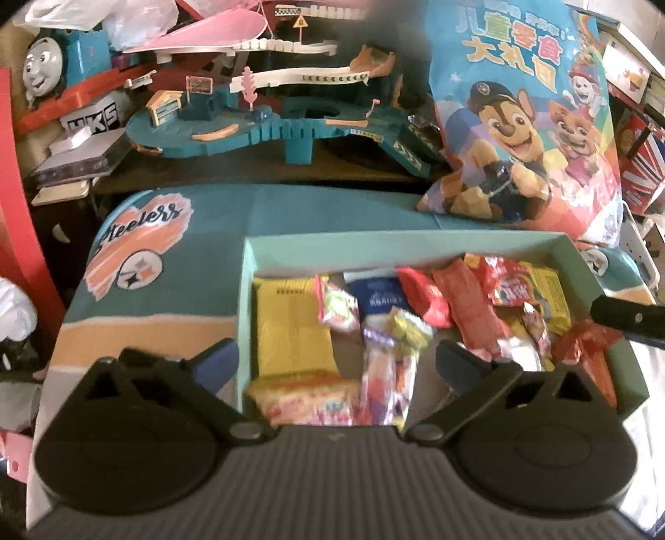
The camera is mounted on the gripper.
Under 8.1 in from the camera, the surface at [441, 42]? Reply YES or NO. NO
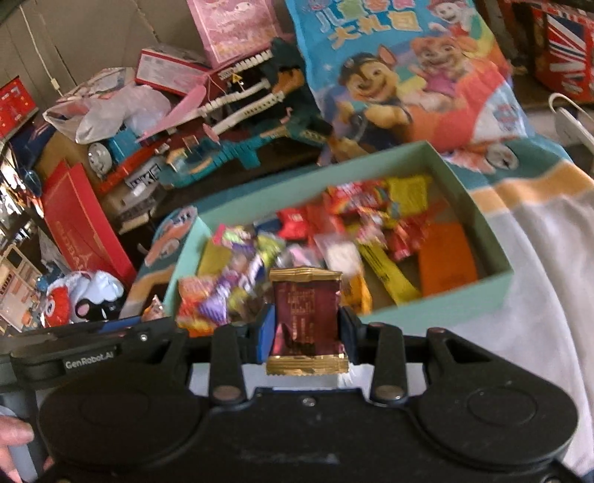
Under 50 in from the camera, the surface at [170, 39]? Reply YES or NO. YES
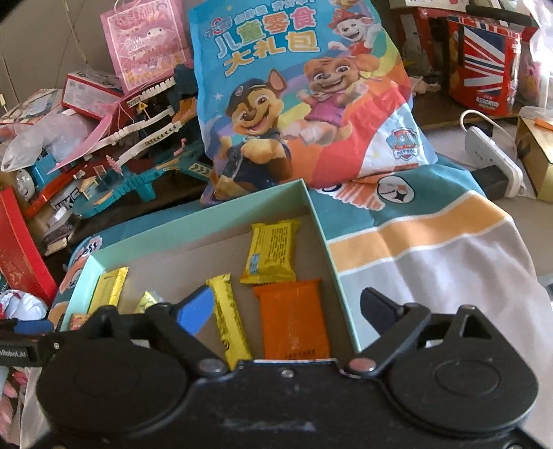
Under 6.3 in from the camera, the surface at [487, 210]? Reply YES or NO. NO
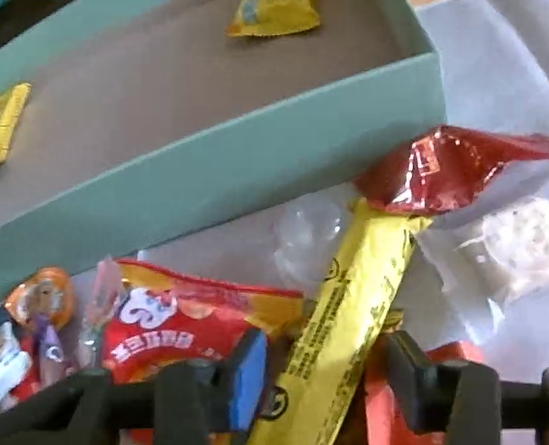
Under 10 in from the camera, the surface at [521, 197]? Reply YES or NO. YES
